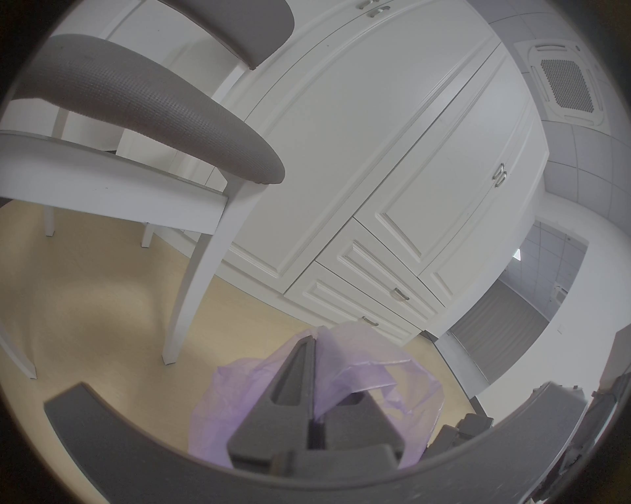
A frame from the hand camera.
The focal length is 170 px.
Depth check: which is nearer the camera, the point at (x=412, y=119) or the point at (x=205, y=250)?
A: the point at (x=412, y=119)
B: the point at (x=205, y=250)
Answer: B
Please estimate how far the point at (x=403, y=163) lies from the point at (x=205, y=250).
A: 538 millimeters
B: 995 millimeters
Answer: A
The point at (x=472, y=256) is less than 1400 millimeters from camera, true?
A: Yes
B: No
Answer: A
